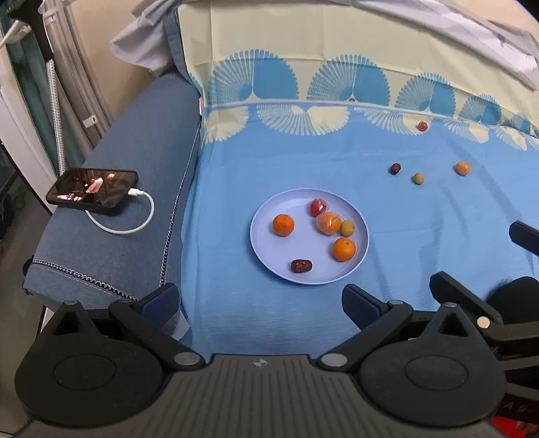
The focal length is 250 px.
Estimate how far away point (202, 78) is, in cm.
61.5
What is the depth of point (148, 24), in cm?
47.5
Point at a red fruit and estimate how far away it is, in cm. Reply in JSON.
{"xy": [319, 206], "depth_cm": 43.8}
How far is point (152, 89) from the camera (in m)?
0.57
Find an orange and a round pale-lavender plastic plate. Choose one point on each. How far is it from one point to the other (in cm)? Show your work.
Orange: at (343, 247), depth ~ 37.7 cm
Round pale-lavender plastic plate: at (276, 251), depth ~ 40.6 cm
Offset across the image ~ 10.5 cm
Depth offset = 40.6 - 37.7 = 2.9 cm
Straight-line distance = sqrt(offset across the image**2 + depth offset**2) = sqrt(10.5**2 + 2.9**2) = 10.9 cm
